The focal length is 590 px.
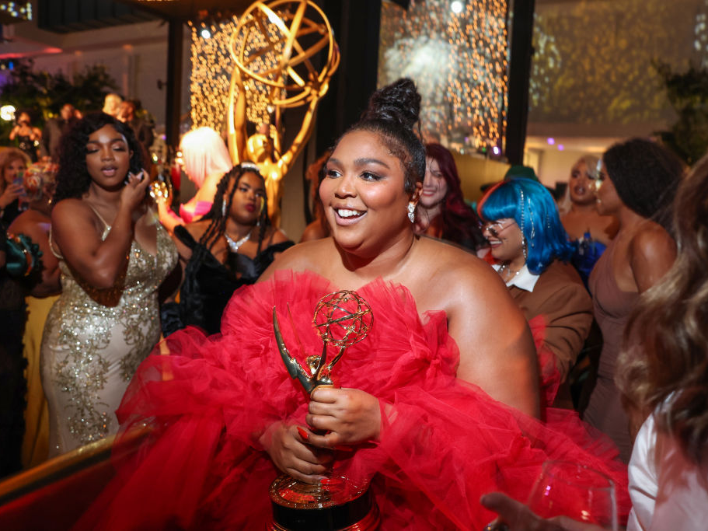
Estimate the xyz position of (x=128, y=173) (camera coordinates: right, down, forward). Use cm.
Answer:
(-129, -52, 337)

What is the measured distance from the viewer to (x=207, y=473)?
1.58 meters

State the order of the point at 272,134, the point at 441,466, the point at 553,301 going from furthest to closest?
the point at 272,134, the point at 553,301, the point at 441,466

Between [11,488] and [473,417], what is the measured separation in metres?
1.19

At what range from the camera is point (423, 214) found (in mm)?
3453

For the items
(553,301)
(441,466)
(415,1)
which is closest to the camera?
(441,466)

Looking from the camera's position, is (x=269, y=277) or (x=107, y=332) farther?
(x=107, y=332)

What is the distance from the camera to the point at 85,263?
2887 millimetres

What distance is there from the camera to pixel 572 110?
18.0 metres

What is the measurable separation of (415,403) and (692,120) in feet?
45.7

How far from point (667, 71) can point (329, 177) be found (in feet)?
50.8

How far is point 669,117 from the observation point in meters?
16.5

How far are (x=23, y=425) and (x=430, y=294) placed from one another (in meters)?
2.94

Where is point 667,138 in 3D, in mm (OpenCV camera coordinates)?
(6818, -2752, 12911)

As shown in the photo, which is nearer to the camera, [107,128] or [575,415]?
[575,415]

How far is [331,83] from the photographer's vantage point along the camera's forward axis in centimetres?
617

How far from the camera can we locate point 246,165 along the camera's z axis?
13.1ft

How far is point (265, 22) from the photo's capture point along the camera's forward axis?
728 cm

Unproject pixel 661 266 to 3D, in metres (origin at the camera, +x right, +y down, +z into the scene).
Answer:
(1.39, 0.00, 2.69)

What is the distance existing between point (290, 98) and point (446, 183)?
3411 millimetres

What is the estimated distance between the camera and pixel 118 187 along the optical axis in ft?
10.8

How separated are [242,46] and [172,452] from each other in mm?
5368

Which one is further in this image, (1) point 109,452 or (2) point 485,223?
(2) point 485,223
